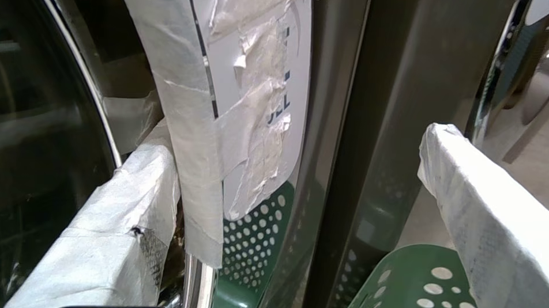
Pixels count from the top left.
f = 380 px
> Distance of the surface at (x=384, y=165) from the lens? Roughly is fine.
28 centimeters or so.
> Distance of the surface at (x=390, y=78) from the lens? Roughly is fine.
23 centimeters or so.
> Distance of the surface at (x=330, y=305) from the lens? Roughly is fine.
37 centimeters or so.
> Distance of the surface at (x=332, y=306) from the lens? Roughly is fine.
37 centimeters or so.
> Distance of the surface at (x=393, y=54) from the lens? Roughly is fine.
22 centimeters or so.
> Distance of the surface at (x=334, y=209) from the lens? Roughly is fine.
30 centimeters or so.
